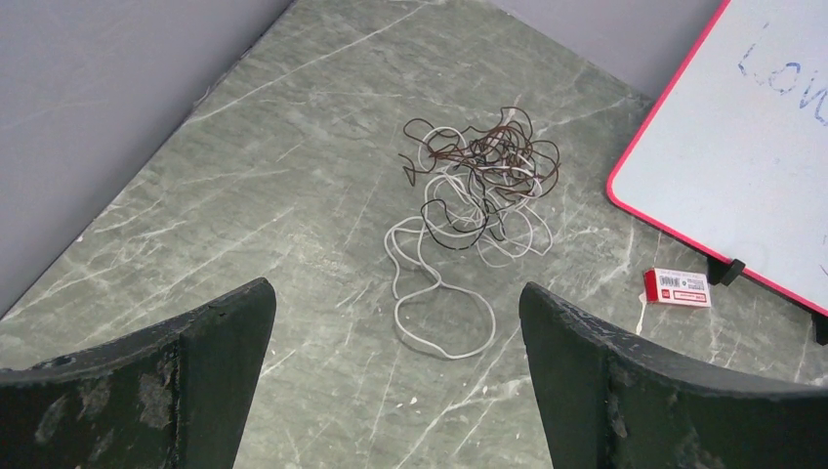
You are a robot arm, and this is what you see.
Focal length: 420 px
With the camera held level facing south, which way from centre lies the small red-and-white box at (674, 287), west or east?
west
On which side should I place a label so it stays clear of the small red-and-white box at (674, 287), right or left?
left
